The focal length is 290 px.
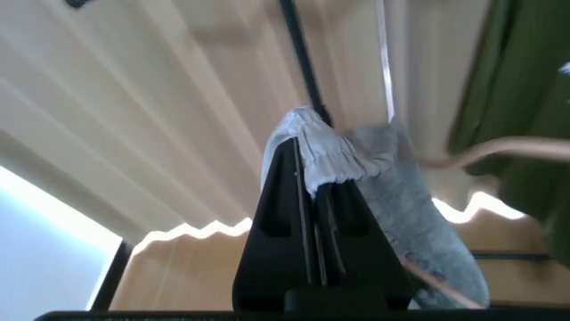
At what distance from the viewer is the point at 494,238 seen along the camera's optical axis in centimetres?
97.8

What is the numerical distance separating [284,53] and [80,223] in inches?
48.76

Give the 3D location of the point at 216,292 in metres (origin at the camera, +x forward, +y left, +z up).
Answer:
(1.292, 0.298, -0.590)

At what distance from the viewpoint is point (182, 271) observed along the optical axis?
1.410 metres

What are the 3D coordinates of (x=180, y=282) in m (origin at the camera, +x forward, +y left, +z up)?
(1.386, 0.496, -0.586)

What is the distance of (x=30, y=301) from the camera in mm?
1106

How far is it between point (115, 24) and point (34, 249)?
41.10 inches

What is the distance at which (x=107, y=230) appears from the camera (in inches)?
54.59

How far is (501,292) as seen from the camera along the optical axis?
0.902 meters

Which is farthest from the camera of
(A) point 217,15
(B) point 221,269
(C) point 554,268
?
(B) point 221,269

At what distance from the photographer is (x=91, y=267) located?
1.301 meters

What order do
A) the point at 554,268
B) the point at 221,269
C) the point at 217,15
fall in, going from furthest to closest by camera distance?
the point at 221,269 → the point at 554,268 → the point at 217,15

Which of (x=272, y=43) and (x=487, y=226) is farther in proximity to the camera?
(x=487, y=226)

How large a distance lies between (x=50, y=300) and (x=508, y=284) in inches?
66.45

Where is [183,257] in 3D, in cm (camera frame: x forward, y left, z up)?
(144.6, 49.9, -48.4)

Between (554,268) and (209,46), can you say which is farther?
(554,268)

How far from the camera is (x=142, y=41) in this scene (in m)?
0.608

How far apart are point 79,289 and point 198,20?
131.1 centimetres

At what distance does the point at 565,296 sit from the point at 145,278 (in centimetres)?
166.2

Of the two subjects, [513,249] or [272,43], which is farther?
[513,249]

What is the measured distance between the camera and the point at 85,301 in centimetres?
126.9

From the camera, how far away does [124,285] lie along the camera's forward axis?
1.457 m

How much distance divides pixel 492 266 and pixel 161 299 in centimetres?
138.0
